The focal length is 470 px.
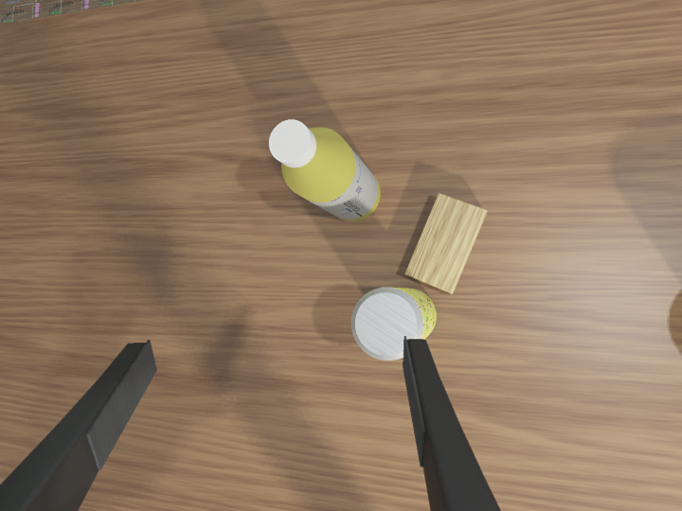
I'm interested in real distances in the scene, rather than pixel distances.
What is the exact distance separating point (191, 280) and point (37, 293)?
223 mm

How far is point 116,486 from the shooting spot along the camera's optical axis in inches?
21.21

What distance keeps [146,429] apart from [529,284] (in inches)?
17.53

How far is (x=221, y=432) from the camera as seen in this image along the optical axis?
0.509 m

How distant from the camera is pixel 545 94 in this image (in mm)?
445

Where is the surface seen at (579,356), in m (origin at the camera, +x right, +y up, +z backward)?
(0.215, -0.091, -0.420)

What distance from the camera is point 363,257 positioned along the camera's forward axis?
48.1cm

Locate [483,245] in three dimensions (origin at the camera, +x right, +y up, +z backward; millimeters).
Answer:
(137, 10, -449)

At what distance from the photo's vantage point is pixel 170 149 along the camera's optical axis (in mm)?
554

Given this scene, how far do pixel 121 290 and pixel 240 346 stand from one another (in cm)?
16.9

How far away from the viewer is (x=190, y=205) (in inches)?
21.29

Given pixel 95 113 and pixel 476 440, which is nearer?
pixel 476 440

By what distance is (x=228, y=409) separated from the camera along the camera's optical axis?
0.508 m

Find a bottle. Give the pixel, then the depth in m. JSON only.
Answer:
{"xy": [325, 170], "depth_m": 0.345}

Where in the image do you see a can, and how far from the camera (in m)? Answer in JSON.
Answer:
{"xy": [391, 321], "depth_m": 0.334}

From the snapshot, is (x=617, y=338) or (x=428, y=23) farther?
(x=428, y=23)

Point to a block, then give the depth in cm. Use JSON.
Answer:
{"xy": [445, 242], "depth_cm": 43.4}

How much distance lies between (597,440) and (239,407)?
1.146ft

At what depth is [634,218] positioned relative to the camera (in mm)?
416
